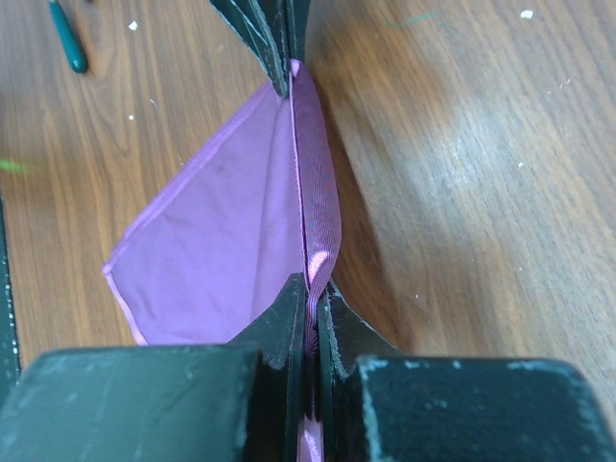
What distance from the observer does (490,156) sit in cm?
21.6

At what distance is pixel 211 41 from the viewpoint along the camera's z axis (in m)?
0.30

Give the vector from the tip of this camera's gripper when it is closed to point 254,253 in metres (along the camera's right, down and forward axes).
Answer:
(-0.042, -0.006, 0.119)

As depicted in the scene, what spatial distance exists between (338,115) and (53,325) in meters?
0.32

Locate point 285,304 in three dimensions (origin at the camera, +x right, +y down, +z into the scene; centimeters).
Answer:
(-0.9, 1.9, 10.8)

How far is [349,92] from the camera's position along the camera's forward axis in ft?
0.83

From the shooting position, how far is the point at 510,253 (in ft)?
0.68

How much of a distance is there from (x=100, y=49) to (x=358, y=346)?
40.5 centimetres

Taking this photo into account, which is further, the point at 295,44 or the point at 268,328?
the point at 295,44

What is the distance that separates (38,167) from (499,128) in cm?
41.8

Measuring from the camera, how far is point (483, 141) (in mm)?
218

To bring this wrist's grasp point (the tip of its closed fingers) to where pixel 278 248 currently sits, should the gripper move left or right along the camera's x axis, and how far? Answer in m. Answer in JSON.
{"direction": "left", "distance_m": 0.023}

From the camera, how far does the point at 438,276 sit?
0.728 feet

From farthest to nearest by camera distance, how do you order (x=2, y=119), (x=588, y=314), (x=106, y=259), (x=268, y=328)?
1. (x=2, y=119)
2. (x=106, y=259)
3. (x=588, y=314)
4. (x=268, y=328)

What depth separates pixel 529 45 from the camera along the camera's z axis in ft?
0.70

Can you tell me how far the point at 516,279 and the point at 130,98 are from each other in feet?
1.11

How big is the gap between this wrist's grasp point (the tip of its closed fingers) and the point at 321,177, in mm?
48

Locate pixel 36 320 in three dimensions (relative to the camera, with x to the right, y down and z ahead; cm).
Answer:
(-27.0, 8.0, 36.1)

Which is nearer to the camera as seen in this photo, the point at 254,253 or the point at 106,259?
the point at 254,253

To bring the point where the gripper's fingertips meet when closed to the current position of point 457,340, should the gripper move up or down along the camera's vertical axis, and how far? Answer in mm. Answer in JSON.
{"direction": "down", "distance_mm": 41}

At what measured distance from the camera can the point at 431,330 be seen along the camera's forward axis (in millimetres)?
221

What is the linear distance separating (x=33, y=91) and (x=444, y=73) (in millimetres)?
412

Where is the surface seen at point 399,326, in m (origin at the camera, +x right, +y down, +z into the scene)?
(0.051, 0.054, 0.228)

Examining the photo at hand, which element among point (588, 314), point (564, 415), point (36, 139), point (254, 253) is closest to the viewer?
point (564, 415)

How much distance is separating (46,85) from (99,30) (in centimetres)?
8.5

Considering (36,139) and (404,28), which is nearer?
(404,28)

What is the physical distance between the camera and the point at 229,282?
0.899ft
